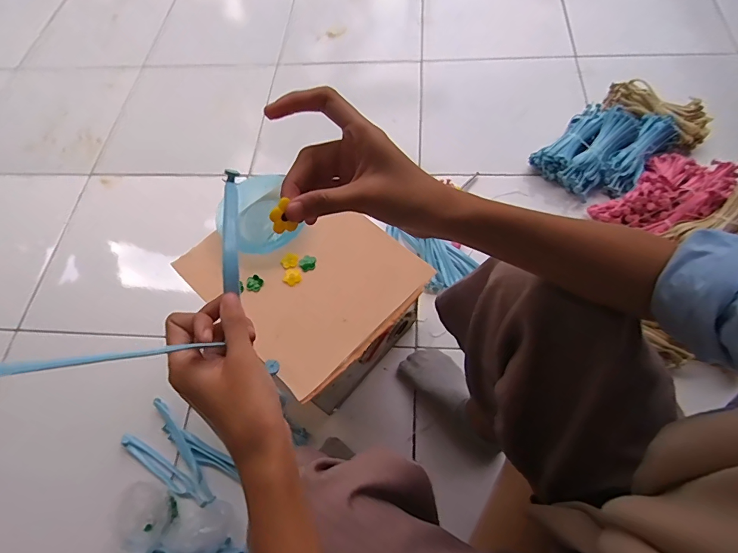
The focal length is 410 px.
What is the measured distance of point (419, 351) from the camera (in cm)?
73.6

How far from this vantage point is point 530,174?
2.892 ft

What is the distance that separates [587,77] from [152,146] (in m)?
1.08

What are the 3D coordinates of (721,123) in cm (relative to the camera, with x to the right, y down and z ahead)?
(93.1, -40.5, 109.0)

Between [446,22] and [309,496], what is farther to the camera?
[446,22]

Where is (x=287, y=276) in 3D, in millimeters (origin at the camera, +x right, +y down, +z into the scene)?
(-110, 0, 555)

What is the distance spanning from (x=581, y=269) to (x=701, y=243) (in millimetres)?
82

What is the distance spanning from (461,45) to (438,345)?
3.590 ft

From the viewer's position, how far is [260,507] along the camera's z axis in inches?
9.62

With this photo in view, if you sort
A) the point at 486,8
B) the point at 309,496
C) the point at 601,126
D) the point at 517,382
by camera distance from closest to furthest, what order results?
1. the point at 309,496
2. the point at 517,382
3. the point at 601,126
4. the point at 486,8

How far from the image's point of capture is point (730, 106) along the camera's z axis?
1047 millimetres

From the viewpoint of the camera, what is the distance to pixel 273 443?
0.25 meters

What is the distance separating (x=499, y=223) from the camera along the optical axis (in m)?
0.28

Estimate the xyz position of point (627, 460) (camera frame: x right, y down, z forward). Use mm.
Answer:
(234, 167, 373)

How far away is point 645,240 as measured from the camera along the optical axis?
12.36 inches

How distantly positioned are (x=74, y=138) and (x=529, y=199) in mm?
1089

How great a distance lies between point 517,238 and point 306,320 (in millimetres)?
312

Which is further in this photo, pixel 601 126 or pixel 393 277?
pixel 601 126

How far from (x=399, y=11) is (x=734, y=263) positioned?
4.124 feet

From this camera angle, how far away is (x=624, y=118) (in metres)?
0.81

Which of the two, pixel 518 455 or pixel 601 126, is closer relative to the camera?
pixel 518 455

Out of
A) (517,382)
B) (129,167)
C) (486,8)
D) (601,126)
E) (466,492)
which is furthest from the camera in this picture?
(486,8)

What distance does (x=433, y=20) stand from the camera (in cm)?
129.9
